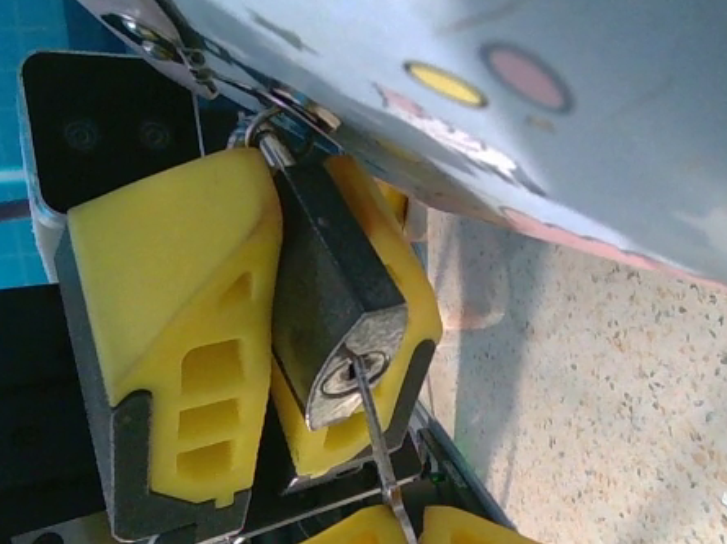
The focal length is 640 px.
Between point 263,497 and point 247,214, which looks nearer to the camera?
point 247,214

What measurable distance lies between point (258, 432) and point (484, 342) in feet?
0.856

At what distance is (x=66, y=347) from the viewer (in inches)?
5.85

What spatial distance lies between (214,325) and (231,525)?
5.3 cm

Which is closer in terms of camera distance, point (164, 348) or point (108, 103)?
point (164, 348)

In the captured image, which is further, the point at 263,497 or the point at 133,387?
the point at 263,497

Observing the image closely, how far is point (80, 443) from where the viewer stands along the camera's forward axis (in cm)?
14.2

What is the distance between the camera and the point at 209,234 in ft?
0.302

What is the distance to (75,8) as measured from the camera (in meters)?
0.666

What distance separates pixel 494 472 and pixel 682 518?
185 millimetres

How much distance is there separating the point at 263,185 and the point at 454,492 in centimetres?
37.1

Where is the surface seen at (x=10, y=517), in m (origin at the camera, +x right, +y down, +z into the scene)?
(-0.073, 0.051, 0.134)

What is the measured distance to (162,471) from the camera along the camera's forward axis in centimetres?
10.5

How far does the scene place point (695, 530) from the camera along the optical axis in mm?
170

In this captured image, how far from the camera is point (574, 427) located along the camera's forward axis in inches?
9.66

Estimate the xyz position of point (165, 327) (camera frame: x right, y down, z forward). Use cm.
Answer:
(-2.7, 0.8, 8.9)

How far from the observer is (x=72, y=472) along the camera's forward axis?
0.459ft
